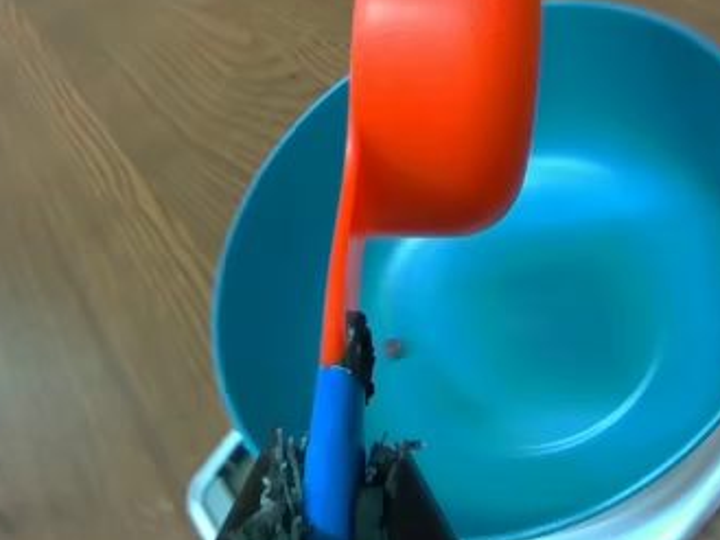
Q1. Of the two, point (x=252, y=510) and point (x=125, y=447), which is closest to the camera?
A1. point (x=252, y=510)

Q2. Quick one: depth of point (x=187, y=311)?
A2. 38.7 centimetres

Q3. Along the viewing direction, how far away is point (x=342, y=401)?
A3. 8.6 centimetres

Q4. How far away does point (x=471, y=466) sit from the point where this was shot?
A4. 22.4 centimetres

Q5. What's the z-distance of point (x=320, y=311) from the camera?
A5. 26.0 centimetres

Q6. From point (x=342, y=401), how far is point (x=471, y=466)?
A6. 15.0 centimetres

Q7. depth of point (x=296, y=418)
A7. 22.1 centimetres

